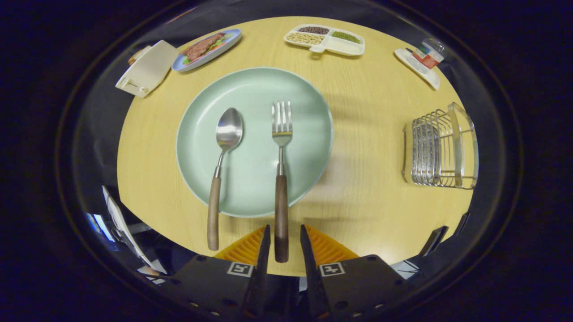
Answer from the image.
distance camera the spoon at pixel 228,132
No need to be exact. 16 cm
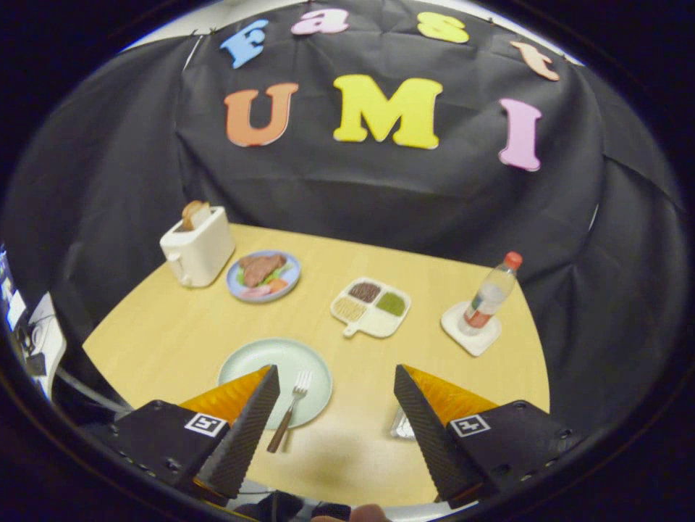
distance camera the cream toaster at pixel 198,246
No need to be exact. 45 cm
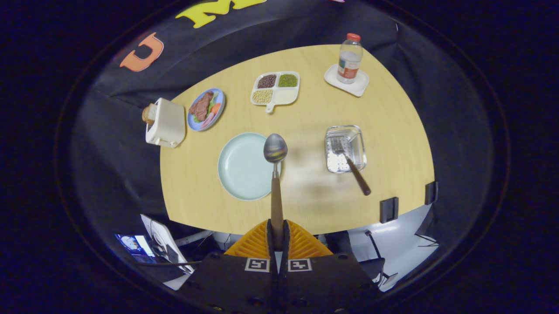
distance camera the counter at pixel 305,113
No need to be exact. 38 cm
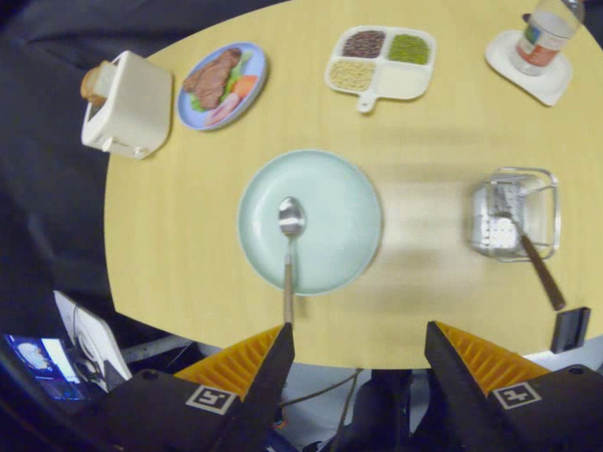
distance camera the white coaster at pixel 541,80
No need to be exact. 25 cm
